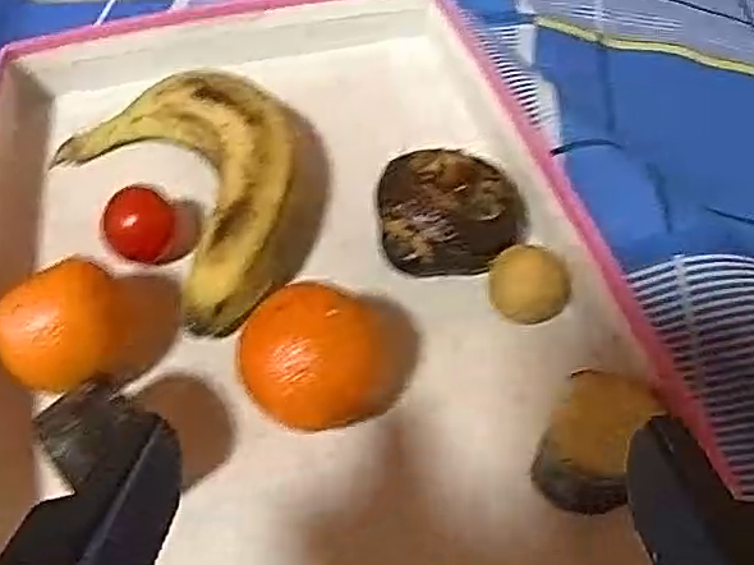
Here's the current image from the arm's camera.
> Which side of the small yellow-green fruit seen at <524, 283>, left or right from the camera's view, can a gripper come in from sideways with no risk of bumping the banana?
right
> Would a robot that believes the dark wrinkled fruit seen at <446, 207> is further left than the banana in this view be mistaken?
yes
